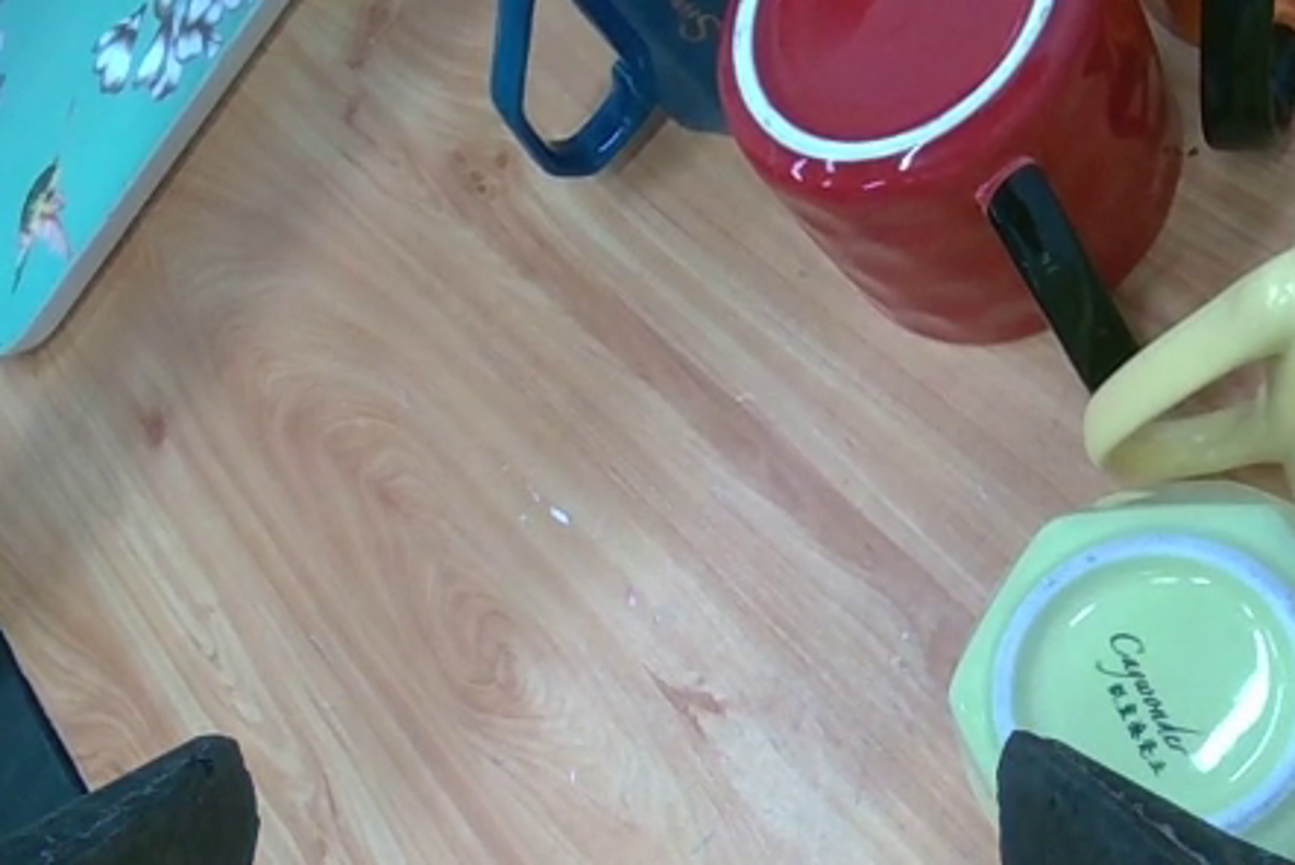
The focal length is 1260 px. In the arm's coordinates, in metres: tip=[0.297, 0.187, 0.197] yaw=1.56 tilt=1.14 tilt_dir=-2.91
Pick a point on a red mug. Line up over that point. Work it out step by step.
Red mug: pixel (953, 121)
Going straight down, the gripper lands at: (969, 827)
Gap right in the image ≈ 0.029 m
Gap up in the image ≈ 0.130 m
Image right, in the arm's axes = (cos(yaw), sin(yaw)) = (cos(1.56), sin(1.56)) = (0.011, 1.000)
Image up, in the arm's axes = (-sin(yaw), cos(yaw)) = (-1.000, 0.011)
Move = gap right * image right + gap up * image up = 0.029 * (0.011, 1.000) + 0.130 * (-1.000, 0.011) = (-0.130, 0.030) m
New position = tip + move = (0.297, 0.187) + (-0.130, 0.030) = (0.167, 0.217) m
Length of the move = sqrt((-0.130)^2 + 0.030^2) = 0.133 m
Lined up to begin with (within 0.02 m)? 0.133 >= 0.02, so no
